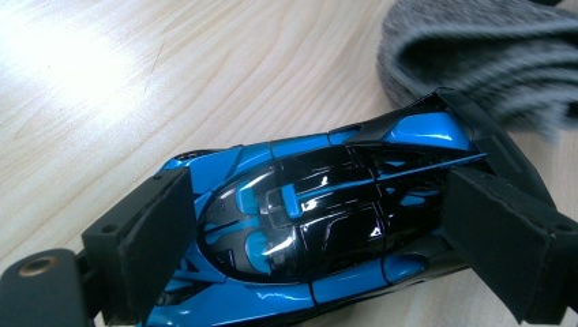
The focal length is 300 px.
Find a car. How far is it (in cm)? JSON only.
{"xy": [318, 203], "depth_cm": 9.4}
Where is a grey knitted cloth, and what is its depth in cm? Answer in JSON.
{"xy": [468, 57], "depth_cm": 13.2}
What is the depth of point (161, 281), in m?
0.07
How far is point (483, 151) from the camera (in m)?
0.11
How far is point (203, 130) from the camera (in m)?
0.15
